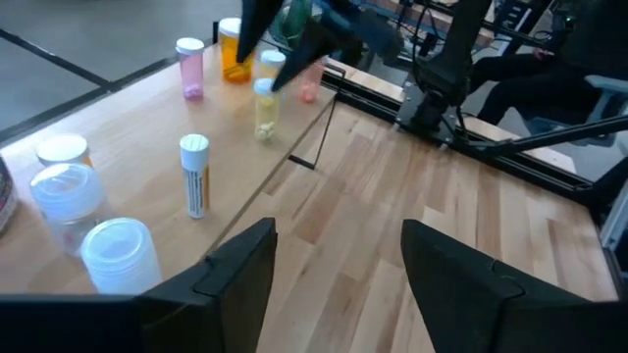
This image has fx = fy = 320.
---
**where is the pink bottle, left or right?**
Left.

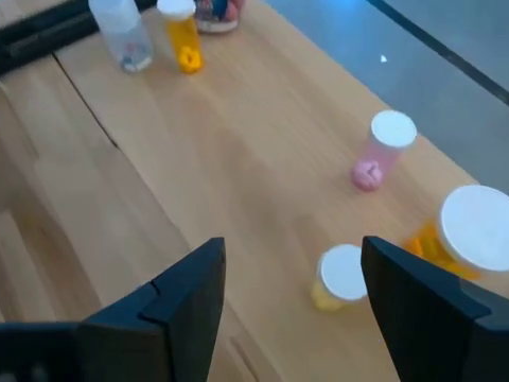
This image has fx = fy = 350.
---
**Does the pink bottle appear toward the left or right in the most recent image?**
Right.

